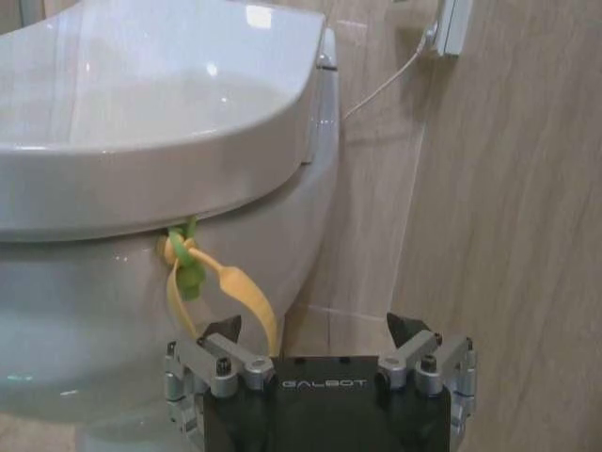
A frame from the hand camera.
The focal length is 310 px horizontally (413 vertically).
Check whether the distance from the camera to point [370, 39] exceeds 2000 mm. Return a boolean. False
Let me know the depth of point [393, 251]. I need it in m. 0.807 m.
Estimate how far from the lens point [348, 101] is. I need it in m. 0.750 m.
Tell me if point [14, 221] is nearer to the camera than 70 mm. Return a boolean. False
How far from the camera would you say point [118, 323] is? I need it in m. 0.194 m.
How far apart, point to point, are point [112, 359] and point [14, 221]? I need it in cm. 8.0 cm.
